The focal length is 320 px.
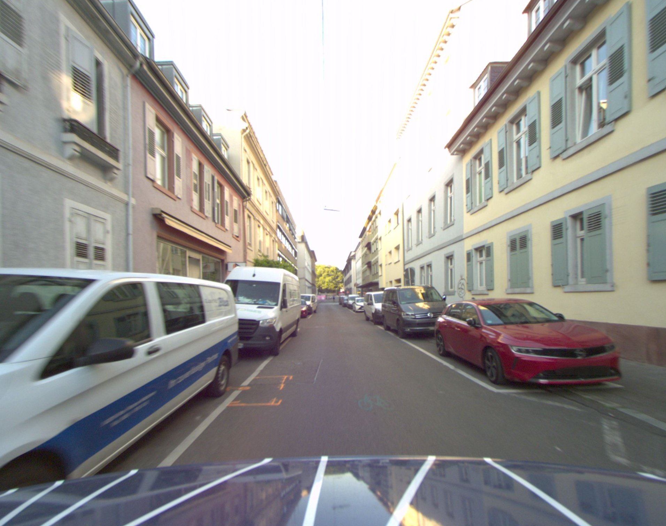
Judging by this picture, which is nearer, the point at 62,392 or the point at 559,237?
the point at 62,392

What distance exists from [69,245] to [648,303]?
11623mm

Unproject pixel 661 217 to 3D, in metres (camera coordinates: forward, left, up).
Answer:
(6.05, -5.97, 0.80)

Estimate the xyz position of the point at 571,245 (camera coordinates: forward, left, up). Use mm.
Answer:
(8323, -6036, 406)

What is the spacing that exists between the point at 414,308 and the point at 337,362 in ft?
15.0

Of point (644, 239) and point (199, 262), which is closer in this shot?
point (644, 239)

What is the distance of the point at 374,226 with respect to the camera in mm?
43741

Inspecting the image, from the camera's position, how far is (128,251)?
8316 millimetres

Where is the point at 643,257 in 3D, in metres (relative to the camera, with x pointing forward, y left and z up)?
(6.41, -6.06, 0.08)

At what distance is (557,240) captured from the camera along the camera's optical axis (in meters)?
8.75

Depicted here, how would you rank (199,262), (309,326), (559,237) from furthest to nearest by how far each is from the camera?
(309,326)
(199,262)
(559,237)

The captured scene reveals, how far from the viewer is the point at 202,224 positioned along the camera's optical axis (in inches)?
533

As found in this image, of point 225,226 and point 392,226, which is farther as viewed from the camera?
point 392,226

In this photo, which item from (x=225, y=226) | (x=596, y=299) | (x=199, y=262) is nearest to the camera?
(x=596, y=299)

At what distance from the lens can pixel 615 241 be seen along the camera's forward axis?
23.1 ft

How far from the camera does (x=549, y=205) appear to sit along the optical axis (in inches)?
361

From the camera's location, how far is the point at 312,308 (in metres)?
28.9

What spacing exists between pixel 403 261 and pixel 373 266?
18.8m

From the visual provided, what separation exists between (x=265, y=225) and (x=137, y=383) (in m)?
25.2

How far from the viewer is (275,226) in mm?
32814

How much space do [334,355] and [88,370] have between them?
288 inches

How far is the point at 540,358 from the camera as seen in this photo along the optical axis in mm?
4711

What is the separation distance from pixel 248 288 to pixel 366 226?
1660 inches
